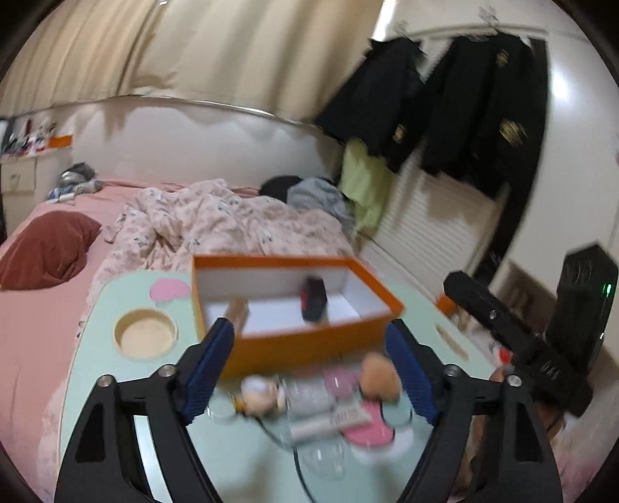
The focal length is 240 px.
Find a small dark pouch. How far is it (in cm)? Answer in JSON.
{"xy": [314, 300], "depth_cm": 30.7}
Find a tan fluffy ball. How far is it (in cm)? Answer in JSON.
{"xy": [380, 377], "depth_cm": 21.8}
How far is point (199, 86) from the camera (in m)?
1.003
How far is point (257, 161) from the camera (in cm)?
143.6
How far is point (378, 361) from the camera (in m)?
0.238
